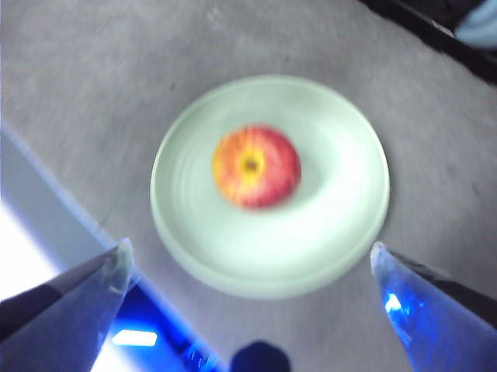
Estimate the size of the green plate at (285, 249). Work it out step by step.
Real size ~ 20.4 cm
Edge pixels: (151, 187), (388, 187)
Apparent size = 388 - 151 = 237 px
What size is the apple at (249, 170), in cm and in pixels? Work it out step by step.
Real size ~ 6.9 cm
Edge pixels: (217, 186), (294, 148)
Apparent size = sqrt((294 - 217)**2 + (186 - 148)**2) = 86 px
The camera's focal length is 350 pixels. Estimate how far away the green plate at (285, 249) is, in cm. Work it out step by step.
Distance from the camera = focal length * real size / apparent size = 350 * 20.4 / 237 = 30.1 cm
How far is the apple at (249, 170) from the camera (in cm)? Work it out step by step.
Distance from the camera = focal length * real size / apparent size = 350 * 6.9 / 86 = 28.1 cm
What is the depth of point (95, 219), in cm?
32.5
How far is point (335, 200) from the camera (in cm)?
30.7
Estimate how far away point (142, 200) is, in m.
0.326
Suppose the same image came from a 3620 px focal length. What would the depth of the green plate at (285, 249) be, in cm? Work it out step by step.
Distance from the camera = focal length * real size / apparent size = 3620 * 20.4 / 237 = 311.6 cm
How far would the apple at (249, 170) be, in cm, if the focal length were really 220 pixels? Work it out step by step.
Distance from the camera = focal length * real size / apparent size = 220 * 6.9 / 86 = 17.7 cm
